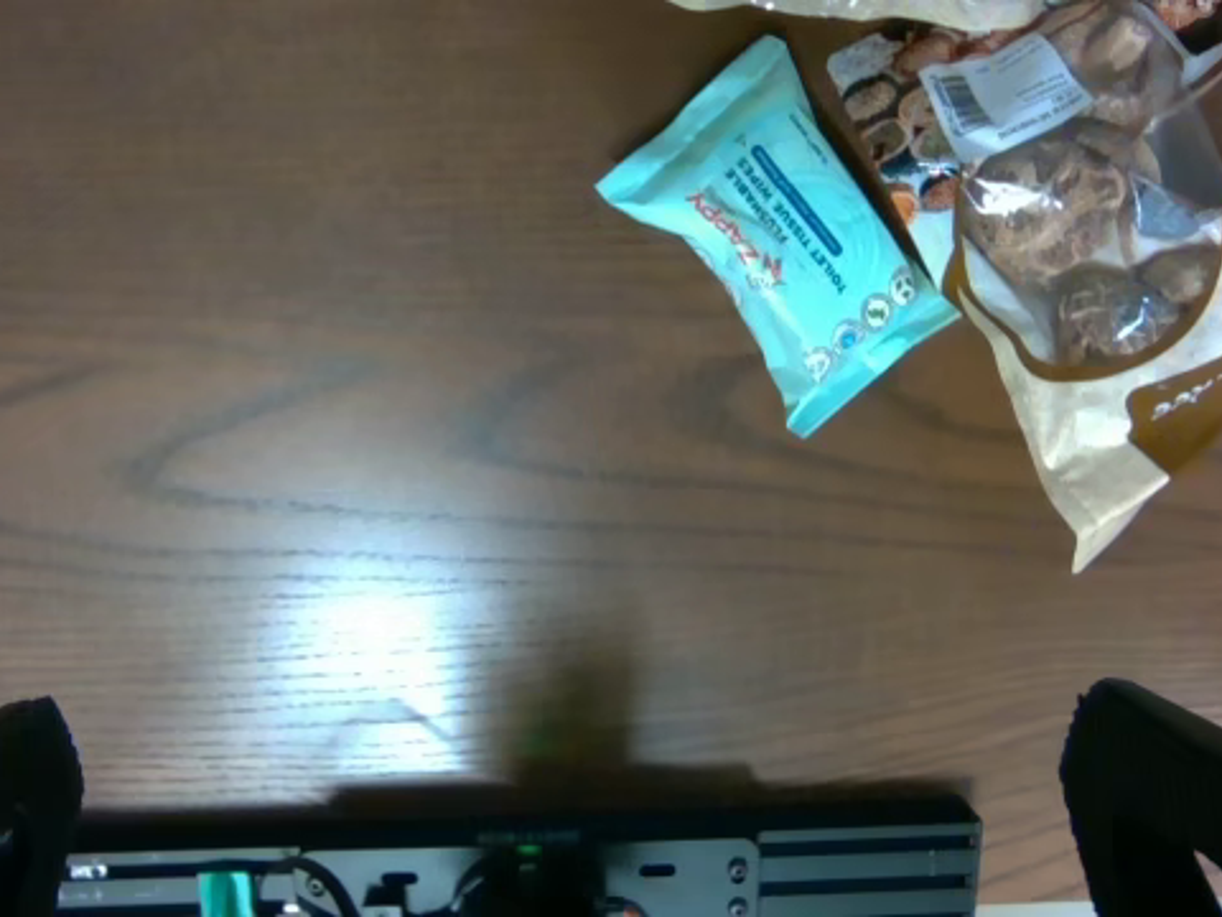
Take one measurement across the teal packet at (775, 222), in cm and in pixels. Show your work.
Actual span ≈ 12.4 cm
Edge pixels: (684, 109), (890, 365)
Span in pixels = √((890 − 684)² + (365 − 109)²) = 329 px
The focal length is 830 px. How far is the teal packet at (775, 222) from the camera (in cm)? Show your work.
Depth = focal length × actual span / span in pixels = 830 × 12.4 / 329 = 31.3 cm
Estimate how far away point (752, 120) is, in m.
0.30
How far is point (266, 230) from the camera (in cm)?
32.5
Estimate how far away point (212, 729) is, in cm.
36.5
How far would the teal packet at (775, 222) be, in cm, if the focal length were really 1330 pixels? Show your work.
Depth = focal length × actual span / span in pixels = 1330 × 12.4 / 329 = 50.1 cm
